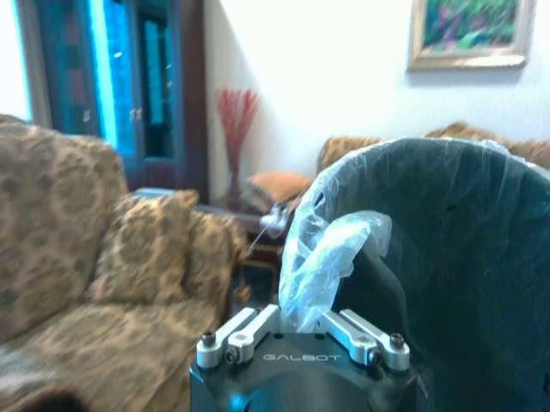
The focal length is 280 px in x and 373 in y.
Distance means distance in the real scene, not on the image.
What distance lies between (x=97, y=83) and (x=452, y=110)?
3.083 meters

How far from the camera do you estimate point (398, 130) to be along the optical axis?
224.4 cm

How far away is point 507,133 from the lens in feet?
6.762

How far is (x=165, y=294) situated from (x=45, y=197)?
55.8 cm

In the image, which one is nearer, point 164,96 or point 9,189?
point 9,189

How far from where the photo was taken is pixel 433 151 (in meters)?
0.224

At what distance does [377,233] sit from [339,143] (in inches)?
79.90

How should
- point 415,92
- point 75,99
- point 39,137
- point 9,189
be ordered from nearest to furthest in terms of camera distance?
point 9,189, point 39,137, point 415,92, point 75,99

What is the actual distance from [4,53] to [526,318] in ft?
12.535

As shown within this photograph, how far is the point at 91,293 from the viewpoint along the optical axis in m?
1.161

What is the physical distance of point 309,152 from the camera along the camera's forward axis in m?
2.469

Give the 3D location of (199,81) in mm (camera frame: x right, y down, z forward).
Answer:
(-718, -855, 2514)

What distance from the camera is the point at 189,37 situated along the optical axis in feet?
7.681

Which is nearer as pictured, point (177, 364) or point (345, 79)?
point (177, 364)

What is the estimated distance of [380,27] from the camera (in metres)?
2.197

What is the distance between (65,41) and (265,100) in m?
1.998

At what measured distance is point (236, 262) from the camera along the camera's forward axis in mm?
1309

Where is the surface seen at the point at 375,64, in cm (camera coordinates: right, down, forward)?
(78.5, -86.7, 224.1)

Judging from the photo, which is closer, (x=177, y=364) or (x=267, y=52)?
(x=177, y=364)

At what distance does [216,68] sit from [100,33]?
1.066 meters

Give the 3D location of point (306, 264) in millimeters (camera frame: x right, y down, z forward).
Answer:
(15, 24, 157)

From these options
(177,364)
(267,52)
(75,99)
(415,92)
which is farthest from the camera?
(75,99)

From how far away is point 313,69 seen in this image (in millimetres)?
2376
